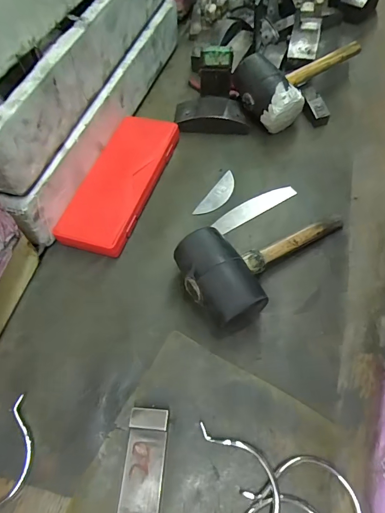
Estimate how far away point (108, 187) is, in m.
0.511
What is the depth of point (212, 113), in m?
0.585
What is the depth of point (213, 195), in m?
0.531
